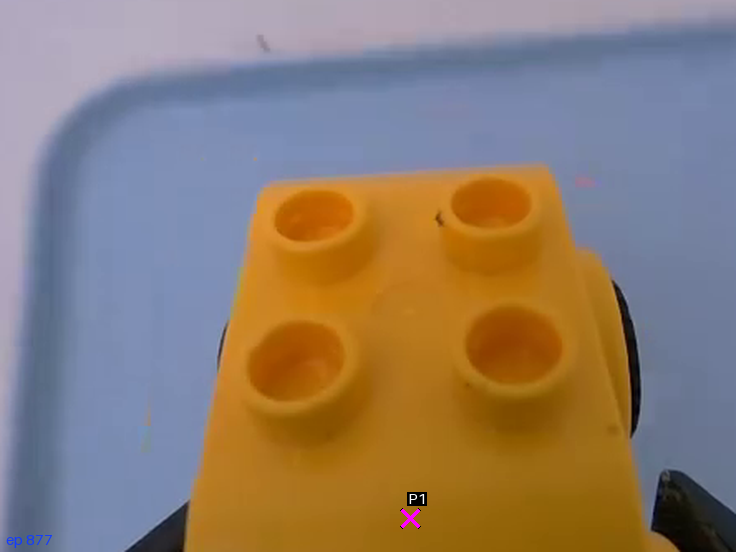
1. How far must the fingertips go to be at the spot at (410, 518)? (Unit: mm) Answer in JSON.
{"answer_mm": 47}
